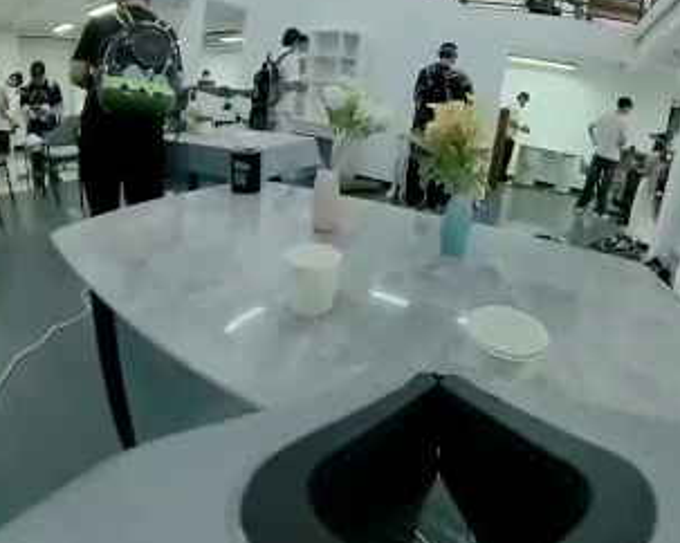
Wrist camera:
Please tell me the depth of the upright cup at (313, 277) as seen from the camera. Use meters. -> 0.417 m
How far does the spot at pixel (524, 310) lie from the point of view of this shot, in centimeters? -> 45.6 cm
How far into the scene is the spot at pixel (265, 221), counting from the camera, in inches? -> 29.7 in
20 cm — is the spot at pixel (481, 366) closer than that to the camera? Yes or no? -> No
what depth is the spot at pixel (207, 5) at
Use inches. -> 151.9 in
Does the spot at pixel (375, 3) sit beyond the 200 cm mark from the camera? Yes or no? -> Yes
